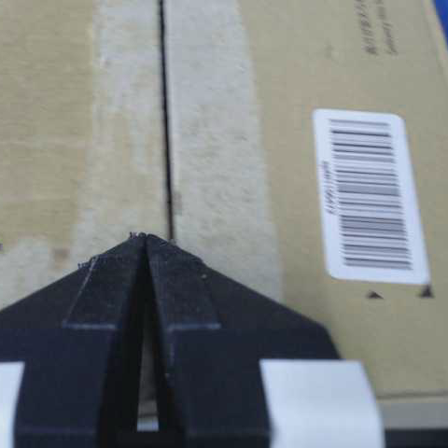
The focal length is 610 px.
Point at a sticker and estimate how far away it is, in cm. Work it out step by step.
Location: (372, 235)
Opposite edges: (321, 201), (414, 192)
Apparent size = √((414 - 321)² + (201 - 192)²) = 93 px
True size ≈ 3.1 cm
Depth = focal length · true size / apparent size = 610 · 3.1 / 93 = 20.3 cm
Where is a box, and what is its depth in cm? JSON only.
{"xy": [9, 140], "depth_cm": 19.8}
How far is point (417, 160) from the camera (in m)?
0.202
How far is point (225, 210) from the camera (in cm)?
18.8
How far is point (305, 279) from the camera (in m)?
0.180
